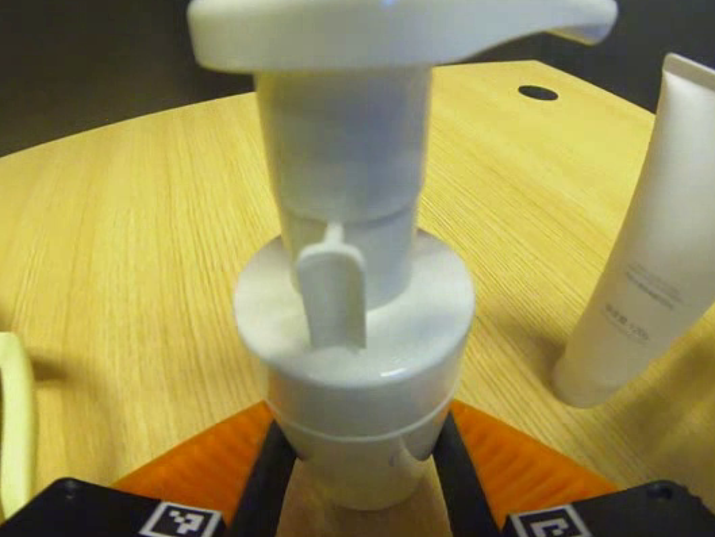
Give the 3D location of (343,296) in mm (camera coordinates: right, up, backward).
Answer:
(-2, -5, -71)

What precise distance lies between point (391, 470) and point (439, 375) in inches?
2.21

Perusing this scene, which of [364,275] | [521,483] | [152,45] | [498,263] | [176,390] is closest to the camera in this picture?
[364,275]

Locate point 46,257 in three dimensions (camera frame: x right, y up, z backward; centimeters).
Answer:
(-26.3, 0.3, -29.9)

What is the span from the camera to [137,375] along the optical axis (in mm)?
228

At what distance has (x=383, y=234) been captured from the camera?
68 millimetres

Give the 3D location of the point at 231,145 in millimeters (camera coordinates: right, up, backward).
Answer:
(-133, 144, -424)

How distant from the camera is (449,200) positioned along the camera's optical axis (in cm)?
35.1

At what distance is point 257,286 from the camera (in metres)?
0.089

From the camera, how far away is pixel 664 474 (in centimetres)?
16.9

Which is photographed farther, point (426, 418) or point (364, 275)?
point (426, 418)

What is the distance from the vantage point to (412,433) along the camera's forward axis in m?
0.098

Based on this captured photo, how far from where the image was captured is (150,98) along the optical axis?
0.444 meters

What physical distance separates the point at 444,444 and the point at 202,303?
202 millimetres

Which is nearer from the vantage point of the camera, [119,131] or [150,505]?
[150,505]

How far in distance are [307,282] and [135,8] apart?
1.553 feet

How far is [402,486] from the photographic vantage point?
13.8 centimetres

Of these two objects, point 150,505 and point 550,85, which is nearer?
point 150,505

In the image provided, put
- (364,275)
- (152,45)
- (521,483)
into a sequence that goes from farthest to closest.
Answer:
(152,45) > (521,483) > (364,275)

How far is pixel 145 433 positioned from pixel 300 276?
19.8 centimetres

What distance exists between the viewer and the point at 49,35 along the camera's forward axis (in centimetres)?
31.0

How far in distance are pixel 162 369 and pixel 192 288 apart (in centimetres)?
7.3

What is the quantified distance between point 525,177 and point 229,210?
10.55 inches
